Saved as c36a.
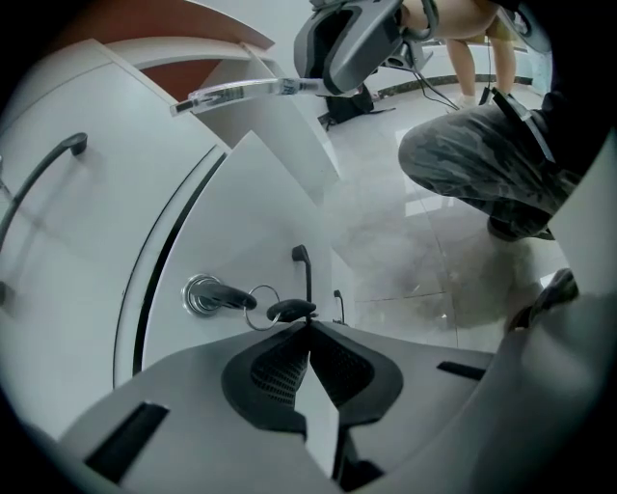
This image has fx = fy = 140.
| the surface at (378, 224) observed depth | 0.507 m |
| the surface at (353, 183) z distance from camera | 0.668 m |
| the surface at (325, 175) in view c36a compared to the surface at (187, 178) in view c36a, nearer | the surface at (187, 178) in view c36a |
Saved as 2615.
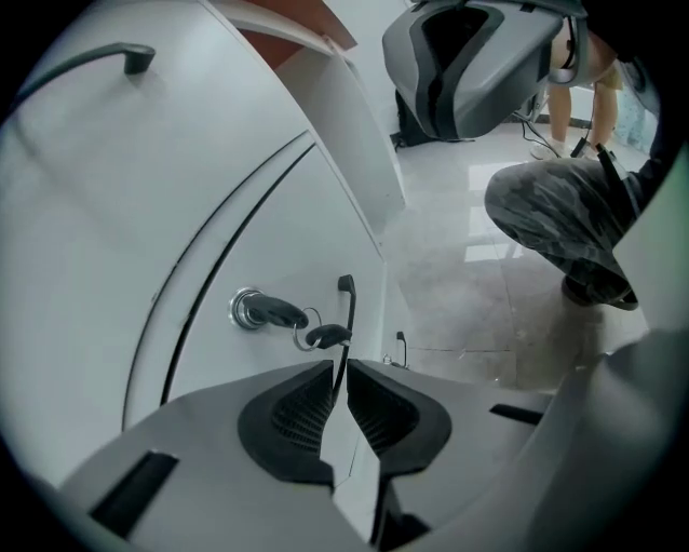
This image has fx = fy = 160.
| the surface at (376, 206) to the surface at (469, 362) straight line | 0.725 m |
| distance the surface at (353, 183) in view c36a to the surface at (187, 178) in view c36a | 0.702 m |
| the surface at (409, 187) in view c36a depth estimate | 0.492 m |
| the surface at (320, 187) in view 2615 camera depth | 0.151 m |
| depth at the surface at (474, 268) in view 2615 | 0.430 m |
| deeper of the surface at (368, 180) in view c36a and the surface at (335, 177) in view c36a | the surface at (335, 177) in view c36a |
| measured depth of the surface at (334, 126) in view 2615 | 0.483 m |
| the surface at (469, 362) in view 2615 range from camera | 0.320 m |
